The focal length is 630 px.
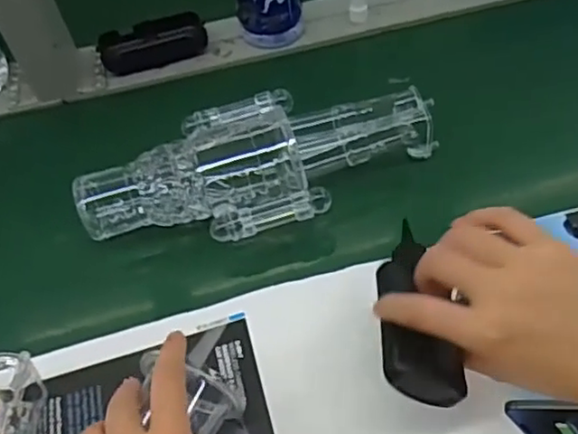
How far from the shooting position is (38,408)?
0.438m

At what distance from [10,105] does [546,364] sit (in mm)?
587

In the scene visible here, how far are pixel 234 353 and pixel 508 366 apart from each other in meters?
0.201

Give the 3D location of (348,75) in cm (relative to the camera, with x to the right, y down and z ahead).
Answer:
(6.7, -15.7, 71.4)

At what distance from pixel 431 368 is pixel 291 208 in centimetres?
19.9

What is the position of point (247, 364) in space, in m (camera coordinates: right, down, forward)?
(-0.029, 0.104, 0.443)

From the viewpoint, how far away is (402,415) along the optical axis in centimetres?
40.8

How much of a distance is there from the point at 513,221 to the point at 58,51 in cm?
48.8

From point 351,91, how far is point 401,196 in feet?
0.430

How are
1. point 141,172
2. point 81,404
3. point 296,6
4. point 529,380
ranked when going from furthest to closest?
point 296,6 → point 141,172 → point 81,404 → point 529,380

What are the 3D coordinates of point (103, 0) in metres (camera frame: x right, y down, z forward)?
(-0.277, -0.325, 1.016)

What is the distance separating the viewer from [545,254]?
325mm

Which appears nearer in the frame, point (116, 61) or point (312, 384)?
point (312, 384)

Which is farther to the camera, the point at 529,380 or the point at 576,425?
the point at 576,425

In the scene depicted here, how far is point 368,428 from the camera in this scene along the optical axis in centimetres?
40.5

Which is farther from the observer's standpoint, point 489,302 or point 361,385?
point 361,385

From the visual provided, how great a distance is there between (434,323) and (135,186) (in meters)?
0.275

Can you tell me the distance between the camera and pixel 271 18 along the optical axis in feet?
2.199

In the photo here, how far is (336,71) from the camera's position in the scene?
2.332ft

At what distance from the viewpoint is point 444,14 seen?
704 millimetres

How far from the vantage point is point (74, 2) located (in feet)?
3.220

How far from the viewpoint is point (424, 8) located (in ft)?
2.317

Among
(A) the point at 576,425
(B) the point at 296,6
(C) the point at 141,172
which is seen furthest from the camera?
(B) the point at 296,6
